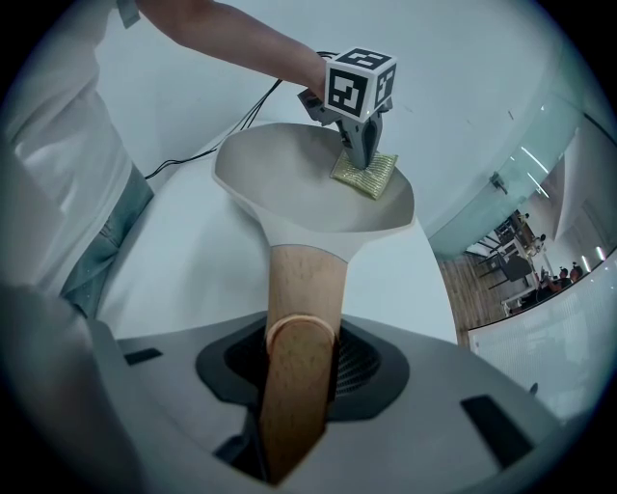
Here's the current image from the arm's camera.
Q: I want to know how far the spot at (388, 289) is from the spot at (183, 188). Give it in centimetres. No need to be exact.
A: ~40 centimeters.
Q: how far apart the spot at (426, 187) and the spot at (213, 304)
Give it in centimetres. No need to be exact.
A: ~116 centimeters.
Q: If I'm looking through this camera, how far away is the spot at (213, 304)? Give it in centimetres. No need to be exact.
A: ~14 centimeters.
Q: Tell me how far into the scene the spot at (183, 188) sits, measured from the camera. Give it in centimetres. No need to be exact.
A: ~23 centimeters.
